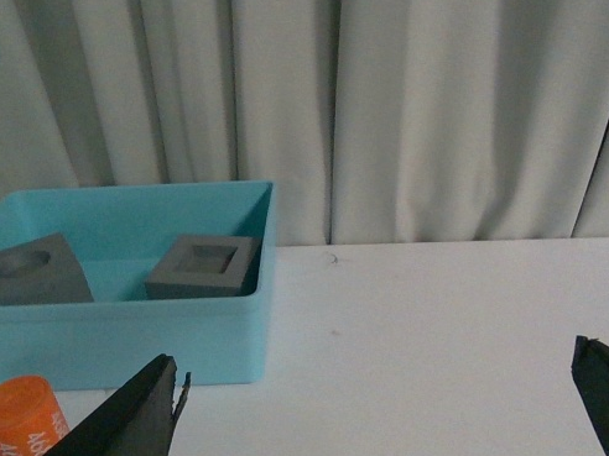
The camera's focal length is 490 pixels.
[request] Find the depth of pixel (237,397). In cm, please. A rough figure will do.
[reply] Approximately 43 centimetres.
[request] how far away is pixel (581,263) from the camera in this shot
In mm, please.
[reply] Approximately 590 millimetres.
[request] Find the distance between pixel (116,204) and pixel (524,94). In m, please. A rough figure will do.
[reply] Approximately 0.49 metres.
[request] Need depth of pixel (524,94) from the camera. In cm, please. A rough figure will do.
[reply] Approximately 54 centimetres.
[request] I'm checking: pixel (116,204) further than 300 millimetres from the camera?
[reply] Yes.
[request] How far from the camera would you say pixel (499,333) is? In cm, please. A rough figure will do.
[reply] Approximately 49 centimetres.
